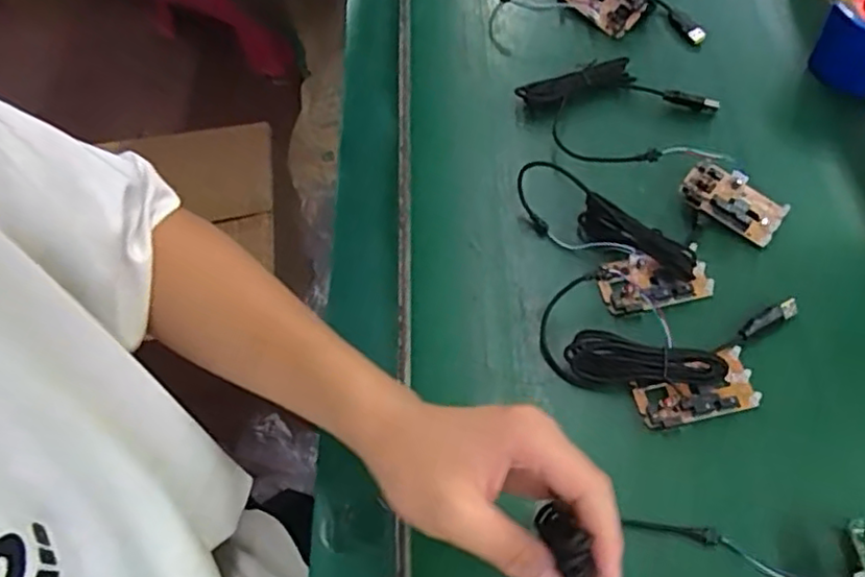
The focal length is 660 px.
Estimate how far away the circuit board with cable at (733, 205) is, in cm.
53.0
